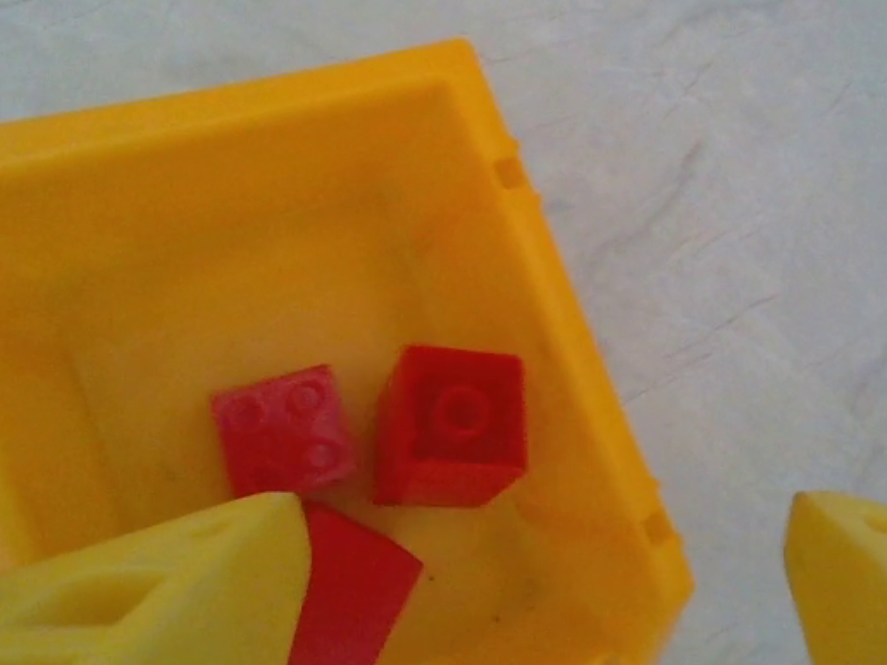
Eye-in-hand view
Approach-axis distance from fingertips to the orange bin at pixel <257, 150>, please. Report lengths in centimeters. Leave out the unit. 7.8
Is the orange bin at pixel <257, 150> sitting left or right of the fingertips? left
